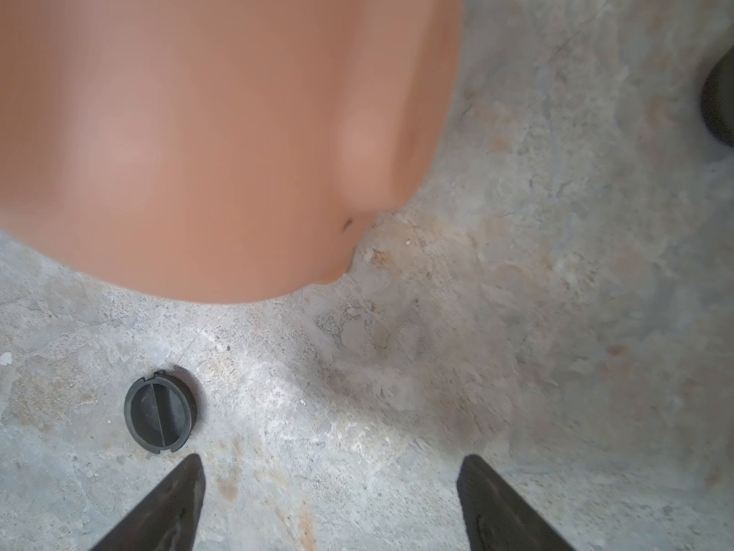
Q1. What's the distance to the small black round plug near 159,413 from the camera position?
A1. 13.3 centimetres.

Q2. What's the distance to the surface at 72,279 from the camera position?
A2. 13.8 centimetres.

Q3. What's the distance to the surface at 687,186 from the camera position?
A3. 12.5 centimetres.

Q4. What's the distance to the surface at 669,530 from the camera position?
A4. 12.7 centimetres.

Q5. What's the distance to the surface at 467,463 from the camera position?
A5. 9.1 centimetres.

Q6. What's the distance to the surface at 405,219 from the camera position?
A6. 12.9 centimetres.

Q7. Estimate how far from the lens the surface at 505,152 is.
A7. 12.7 centimetres.

